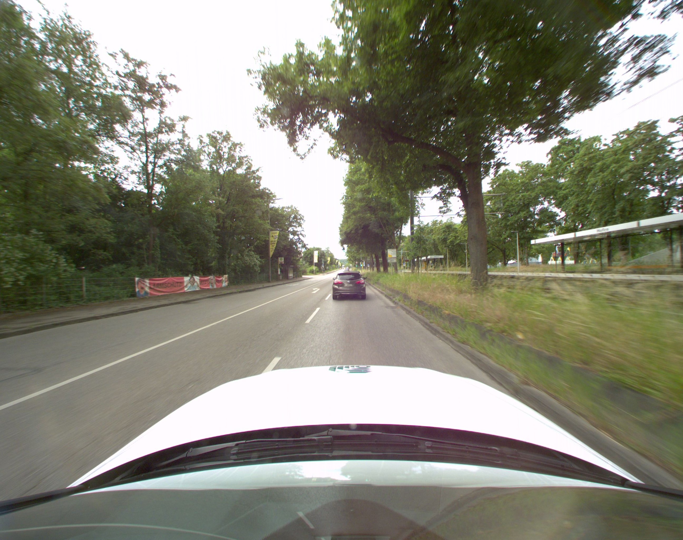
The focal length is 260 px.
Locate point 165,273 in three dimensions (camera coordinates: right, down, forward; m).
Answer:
(-12.06, 0.30, 17.04)

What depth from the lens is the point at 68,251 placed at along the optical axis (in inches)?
571

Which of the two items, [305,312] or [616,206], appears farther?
[616,206]

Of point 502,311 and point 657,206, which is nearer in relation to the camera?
point 502,311

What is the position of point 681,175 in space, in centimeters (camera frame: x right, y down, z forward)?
(1808, -495, 1381)

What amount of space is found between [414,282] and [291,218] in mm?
36186

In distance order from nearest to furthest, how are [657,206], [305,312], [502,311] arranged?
1. [502,311]
2. [305,312]
3. [657,206]

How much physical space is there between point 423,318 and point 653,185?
20.0 metres

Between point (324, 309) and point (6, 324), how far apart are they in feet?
29.9

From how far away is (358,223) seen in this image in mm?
27492

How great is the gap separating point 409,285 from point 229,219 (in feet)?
65.7

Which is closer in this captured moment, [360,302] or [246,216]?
[360,302]

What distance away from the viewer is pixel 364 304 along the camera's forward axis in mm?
11281

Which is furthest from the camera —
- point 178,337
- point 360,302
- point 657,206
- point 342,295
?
point 657,206

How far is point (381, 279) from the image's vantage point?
21.4 meters

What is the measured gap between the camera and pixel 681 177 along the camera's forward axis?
1559 cm

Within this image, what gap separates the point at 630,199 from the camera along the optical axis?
56.3ft

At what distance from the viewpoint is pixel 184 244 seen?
1781cm

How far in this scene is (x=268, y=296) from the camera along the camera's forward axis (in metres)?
15.7

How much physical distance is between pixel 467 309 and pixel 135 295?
16.2 meters

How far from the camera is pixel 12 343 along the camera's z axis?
566cm

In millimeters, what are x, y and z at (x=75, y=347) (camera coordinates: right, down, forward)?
(-5641, 1622, 5322)

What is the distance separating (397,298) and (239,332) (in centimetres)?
711
